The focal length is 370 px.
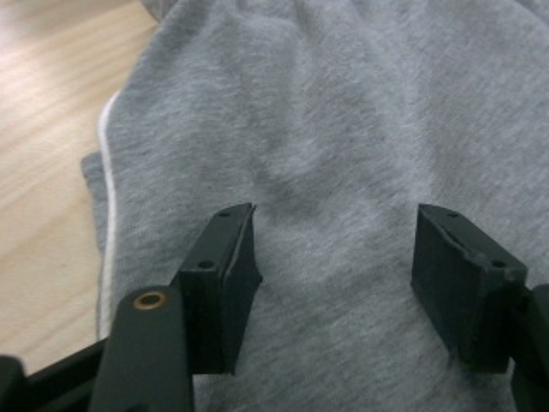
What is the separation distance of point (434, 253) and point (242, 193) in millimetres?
65

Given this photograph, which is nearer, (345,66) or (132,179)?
(132,179)

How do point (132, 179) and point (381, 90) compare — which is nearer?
point (132, 179)

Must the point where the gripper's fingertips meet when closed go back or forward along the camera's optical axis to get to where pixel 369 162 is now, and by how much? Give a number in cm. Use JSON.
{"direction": "forward", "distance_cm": 2.7}

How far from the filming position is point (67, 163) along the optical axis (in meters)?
0.135

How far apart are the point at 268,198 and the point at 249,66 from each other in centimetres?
6.8

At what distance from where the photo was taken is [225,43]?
16.5 centimetres

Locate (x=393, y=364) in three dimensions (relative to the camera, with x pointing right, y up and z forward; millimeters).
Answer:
(30, -40, 91)

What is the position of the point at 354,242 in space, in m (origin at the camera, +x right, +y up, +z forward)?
(0.025, -0.012, 0.116)

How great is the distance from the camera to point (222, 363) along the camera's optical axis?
77 mm

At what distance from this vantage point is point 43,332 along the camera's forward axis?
0.108 metres

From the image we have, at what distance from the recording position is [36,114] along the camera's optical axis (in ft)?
0.481

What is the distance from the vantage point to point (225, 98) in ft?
0.485

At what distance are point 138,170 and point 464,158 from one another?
0.403 ft

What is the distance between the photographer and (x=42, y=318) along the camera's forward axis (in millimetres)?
110

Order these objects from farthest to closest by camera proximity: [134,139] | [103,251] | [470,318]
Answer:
1. [134,139]
2. [103,251]
3. [470,318]

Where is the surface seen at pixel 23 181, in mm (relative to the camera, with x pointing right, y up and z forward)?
(-85, 8, 132)

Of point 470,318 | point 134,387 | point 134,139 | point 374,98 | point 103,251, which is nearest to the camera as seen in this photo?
point 134,387

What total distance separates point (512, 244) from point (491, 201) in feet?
0.068

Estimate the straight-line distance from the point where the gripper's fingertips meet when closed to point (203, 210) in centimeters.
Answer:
4.2

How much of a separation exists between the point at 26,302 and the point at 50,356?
1.8cm

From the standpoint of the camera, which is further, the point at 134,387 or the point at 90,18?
the point at 90,18

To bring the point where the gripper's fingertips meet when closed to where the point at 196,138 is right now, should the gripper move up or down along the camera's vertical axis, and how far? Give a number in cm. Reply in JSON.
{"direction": "up", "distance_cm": 3.0}

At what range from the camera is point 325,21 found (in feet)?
0.572

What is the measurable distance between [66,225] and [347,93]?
11.6 cm

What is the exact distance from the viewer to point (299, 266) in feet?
0.357

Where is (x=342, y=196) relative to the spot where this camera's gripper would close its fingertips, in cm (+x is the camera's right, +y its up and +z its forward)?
(0.4, 1.0, 1.9)
